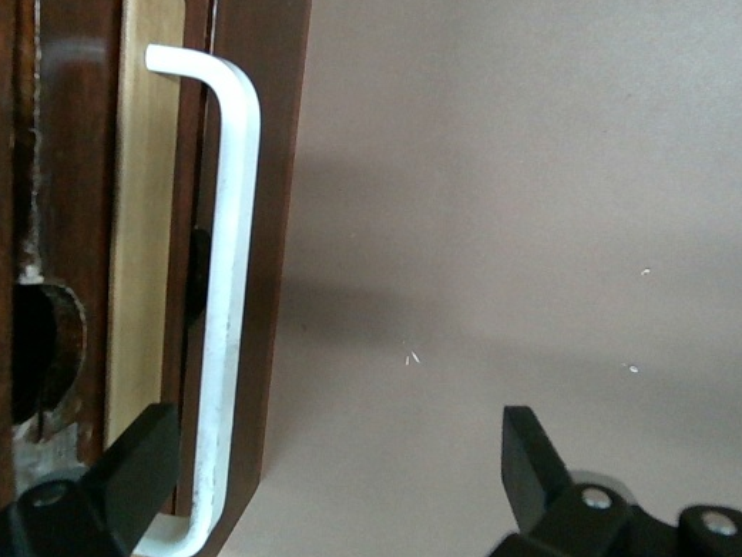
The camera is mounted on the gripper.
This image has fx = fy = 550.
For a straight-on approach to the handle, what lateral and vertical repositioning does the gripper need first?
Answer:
5.7cm to the left and 4.3cm down, roughly.
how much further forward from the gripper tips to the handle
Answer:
1.5cm along the approach axis.
